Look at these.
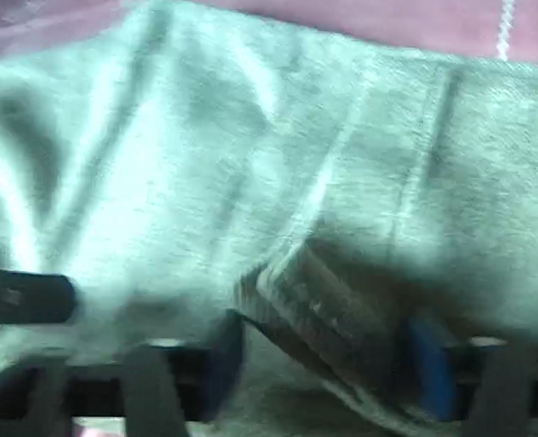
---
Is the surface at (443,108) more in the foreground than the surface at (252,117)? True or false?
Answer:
True
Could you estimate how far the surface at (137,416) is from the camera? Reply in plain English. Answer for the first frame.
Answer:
Looks like 75 mm.
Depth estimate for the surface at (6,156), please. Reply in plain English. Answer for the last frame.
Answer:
Roughly 311 mm.
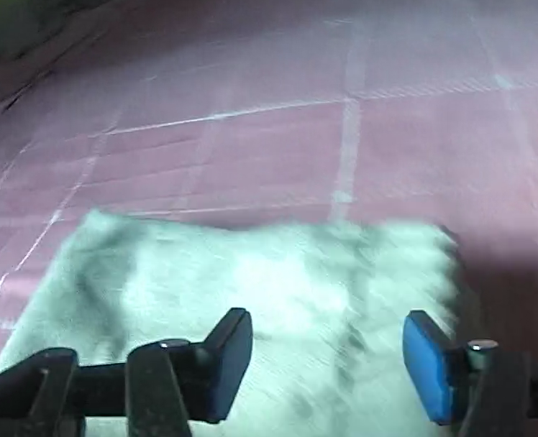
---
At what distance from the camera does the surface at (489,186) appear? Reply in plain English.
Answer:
394 mm, roughly.
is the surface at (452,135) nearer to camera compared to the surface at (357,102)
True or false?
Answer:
True
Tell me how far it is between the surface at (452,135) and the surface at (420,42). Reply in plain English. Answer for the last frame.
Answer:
Approximately 251 mm.
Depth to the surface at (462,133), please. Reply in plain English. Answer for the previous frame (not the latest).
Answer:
Roughly 199 mm from the viewpoint.
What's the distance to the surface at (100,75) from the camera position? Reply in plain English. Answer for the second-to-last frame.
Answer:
About 334 mm from the camera.
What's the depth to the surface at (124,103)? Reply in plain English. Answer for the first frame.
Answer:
The depth is 301 mm.
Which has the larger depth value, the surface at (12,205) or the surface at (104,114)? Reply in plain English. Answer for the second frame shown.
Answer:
The surface at (104,114) lies farther out.
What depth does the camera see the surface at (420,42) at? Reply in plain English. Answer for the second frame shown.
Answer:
657 mm or so.
